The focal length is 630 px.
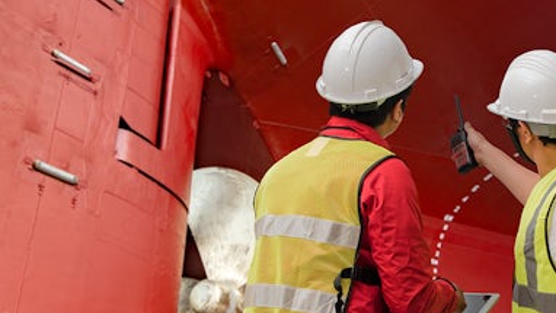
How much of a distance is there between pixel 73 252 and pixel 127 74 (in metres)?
1.31

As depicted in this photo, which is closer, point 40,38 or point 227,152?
point 40,38

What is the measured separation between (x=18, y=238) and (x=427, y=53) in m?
3.03

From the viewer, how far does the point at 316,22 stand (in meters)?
4.64

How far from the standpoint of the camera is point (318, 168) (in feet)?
4.91

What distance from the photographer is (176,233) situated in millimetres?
4084

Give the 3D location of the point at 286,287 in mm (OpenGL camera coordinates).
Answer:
(12, -278, -1403)

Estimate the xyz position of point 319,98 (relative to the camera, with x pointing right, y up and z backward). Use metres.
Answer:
(0.30, 0.45, -4.84)

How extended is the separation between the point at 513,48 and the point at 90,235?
3.17m

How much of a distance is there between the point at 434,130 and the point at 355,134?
3.38 meters

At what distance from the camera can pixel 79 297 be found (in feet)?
10.6

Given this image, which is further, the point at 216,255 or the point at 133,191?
the point at 216,255

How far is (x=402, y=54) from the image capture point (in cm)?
182

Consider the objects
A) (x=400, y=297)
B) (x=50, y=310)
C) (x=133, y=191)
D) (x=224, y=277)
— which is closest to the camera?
(x=400, y=297)

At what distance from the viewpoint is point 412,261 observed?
1.41m

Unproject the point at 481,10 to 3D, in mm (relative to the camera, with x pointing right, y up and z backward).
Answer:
(1402, 1023, -4448)

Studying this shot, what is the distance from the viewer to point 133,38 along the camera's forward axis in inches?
164

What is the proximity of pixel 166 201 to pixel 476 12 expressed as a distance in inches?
98.3

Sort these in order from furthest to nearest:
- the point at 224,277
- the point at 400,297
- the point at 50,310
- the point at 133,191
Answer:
the point at 224,277
the point at 133,191
the point at 50,310
the point at 400,297

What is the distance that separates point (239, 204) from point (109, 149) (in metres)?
1.46

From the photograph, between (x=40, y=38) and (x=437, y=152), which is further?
(x=437, y=152)

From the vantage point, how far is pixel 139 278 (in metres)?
3.62

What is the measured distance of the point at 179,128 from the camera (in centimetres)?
434
